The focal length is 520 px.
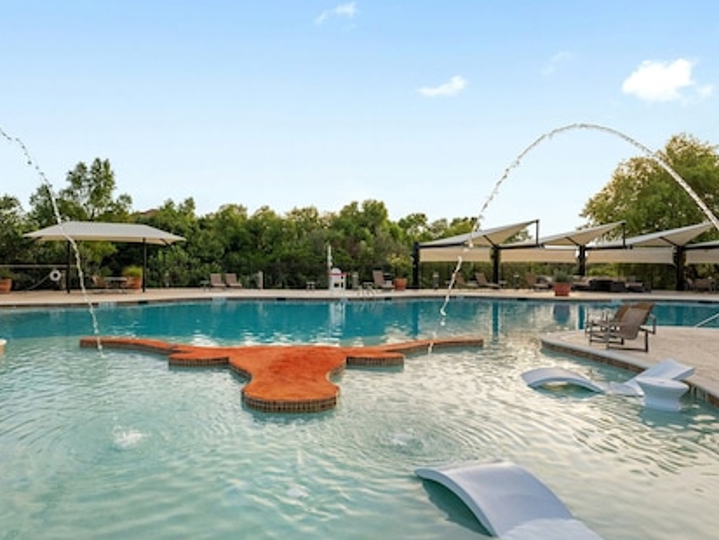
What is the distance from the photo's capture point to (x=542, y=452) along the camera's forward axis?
16.2ft

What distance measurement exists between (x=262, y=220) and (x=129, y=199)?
928 cm

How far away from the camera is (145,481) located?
3.83m

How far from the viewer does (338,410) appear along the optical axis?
603 cm

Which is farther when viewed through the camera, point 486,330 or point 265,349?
point 486,330

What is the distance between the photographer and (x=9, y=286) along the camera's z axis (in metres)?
17.4

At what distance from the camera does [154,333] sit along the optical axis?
36.4ft

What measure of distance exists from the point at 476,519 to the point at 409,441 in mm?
1468

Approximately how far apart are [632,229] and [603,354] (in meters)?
22.9

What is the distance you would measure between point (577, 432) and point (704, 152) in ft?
97.3

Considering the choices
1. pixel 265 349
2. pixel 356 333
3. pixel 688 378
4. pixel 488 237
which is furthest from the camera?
pixel 488 237

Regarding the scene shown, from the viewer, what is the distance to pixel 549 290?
23.2m

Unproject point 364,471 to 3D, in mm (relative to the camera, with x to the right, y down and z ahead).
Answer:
(20, 1657, 4319)

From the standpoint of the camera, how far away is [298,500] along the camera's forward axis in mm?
3723

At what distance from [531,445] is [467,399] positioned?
5.01 ft

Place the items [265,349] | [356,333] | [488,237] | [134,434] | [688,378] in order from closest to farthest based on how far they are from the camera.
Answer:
[134,434]
[688,378]
[265,349]
[356,333]
[488,237]

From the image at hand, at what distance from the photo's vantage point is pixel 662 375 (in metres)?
6.95

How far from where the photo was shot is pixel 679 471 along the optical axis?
4.64m

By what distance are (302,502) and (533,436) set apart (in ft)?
8.76

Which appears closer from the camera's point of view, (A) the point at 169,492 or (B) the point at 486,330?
(A) the point at 169,492

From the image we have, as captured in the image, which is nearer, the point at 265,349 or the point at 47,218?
the point at 265,349

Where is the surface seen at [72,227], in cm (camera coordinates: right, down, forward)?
(-1000, -148, 1683)

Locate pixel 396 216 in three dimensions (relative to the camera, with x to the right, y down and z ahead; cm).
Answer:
(223, -353, 3490)
